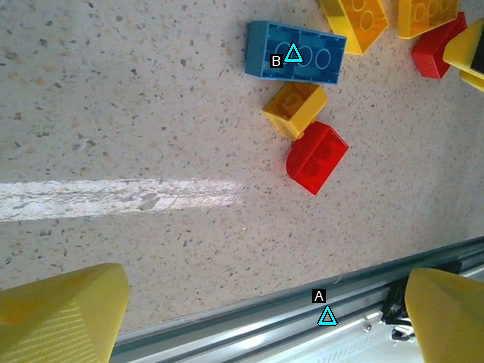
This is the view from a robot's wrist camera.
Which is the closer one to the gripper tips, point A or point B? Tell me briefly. It's point B.
